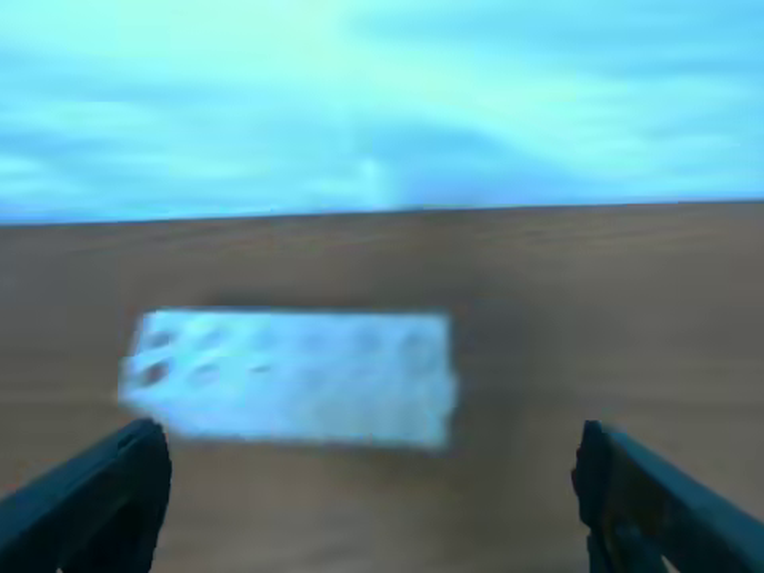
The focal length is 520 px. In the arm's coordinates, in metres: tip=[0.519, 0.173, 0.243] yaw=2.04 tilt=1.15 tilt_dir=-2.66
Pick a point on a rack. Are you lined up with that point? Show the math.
Rack: at (293, 378)
Spot straight below the gripper: (417, 559)
Offset right in the image ≈ -0.065 m
Offset up in the image ≈ 0.080 m
Image right, in the arm's axes = (cos(yaw), sin(yaw)) = (cos(2.04), sin(2.04)) = (-0.452, 0.892)
Image up, in the arm's axes = (-sin(yaw), cos(yaw)) = (-0.892, -0.452)
Move = offset right × image right + offset up × image up = -0.065 × (-0.452, 0.892) + 0.080 × (-0.892, -0.452) = (-0.042, -0.094) m
Goal = tip + move = (0.519, 0.173) + (-0.042, -0.094) = (0.477, 0.079) m
Distance to move = √((-0.042)² + (-0.094)²) = 0.103 m
Lined up (within 0.02 m)? 0.103 ≥ 0.02, so no
